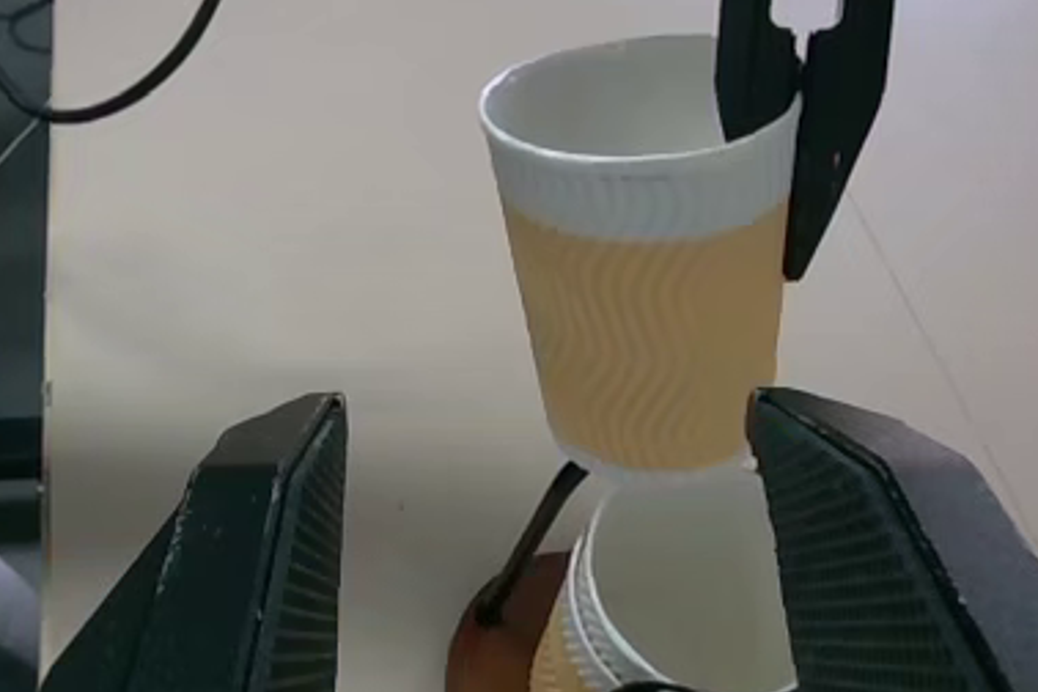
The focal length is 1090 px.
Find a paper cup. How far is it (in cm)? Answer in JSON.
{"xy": [646, 223], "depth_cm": 21.7}
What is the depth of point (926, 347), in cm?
50.2
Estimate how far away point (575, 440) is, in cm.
26.4
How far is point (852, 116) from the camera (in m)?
0.22
